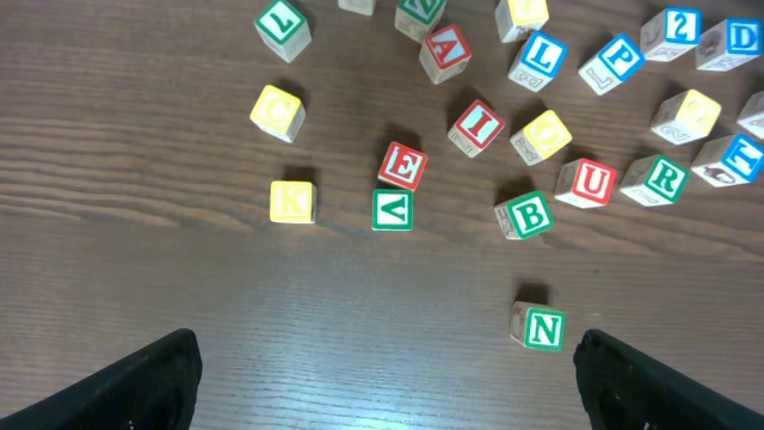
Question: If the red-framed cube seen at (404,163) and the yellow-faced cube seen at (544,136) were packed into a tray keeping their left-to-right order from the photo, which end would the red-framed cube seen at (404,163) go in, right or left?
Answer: Left.

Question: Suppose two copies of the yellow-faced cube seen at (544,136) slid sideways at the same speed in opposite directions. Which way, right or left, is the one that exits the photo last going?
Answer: Left.

